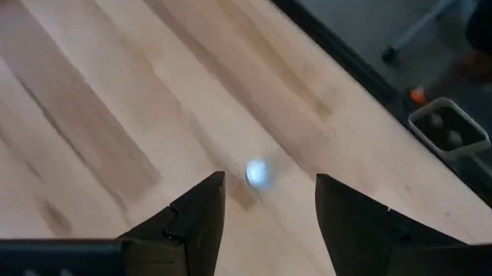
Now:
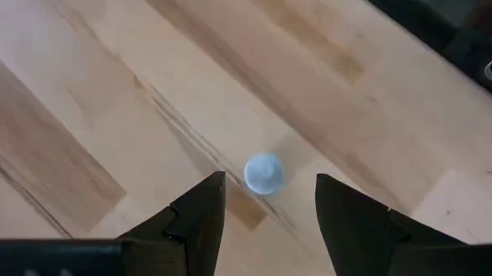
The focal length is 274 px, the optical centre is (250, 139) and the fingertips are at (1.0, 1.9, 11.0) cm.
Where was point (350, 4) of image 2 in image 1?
[328, 67]
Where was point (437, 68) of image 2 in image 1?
[381, 116]
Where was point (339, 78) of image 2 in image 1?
[315, 117]
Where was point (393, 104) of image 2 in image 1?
[350, 137]
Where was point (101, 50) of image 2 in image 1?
[155, 80]
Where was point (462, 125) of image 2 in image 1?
[393, 155]
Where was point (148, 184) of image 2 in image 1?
[179, 173]
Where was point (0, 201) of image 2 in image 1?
[77, 176]
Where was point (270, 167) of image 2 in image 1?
[263, 170]
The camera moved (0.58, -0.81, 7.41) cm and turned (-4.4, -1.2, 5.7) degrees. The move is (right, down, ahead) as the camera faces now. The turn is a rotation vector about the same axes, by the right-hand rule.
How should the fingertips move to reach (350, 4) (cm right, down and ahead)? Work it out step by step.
Match in image 1: (328, 67)
Lens distortion: small
With the camera's turn undone = (328, 67) rotated by (4.4, 1.2, -5.7) degrees = (327, 36)
Shift in y = 36 - 4 = 32 px
Pixels from centre = 36 - 139 = -103 px
Depth = (focal length × move down - pixels from centre × move ahead) / shift = (274 × (-0.81) - (-103) × 7.41) / 32 = (-221.94 - (-763.23)) / 32 = 541.29 / 32 = 16.9 cm
Right of the camera ≈ 6.3 cm
Down from the camera ≈ -8.4 cm
From the fingertips = (right, down, depth) - fingertips = (6.3, -8.4, 16.9) - (1.0, 1.9, 11.0) = (5.3, -10.3, 5.9) cm
Between the fingers? no
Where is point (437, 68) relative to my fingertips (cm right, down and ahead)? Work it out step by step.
Match in image 1: (381, 116)
Lens distortion: small
With the camera's turn undone = (381, 116) rotated by (4.4, 1.2, -5.7) degrees = (386, 81)
Shift in x = 386 - 437 = -51 px
Pixels from centre = 386 - 250 = 136 px
Depth = (focal length × move right - pixels from centre × move ahead) / shift = (274 × 0.58 - 136 × 7.41) / (-51) = (158.92 - 1007.76) / (-51) = -848.84 / (-51) = 16.6 cm
Right of the camera ≈ 11.5 cm
Down from the camera ≈ -4.4 cm
From the fingertips = (right, down, depth) - fingertips = (11.5, -4.4, 16.6) - (1.0, 1.9, 11.0) = (10.5, -6.3, 5.6) cm
Between the fingers? no
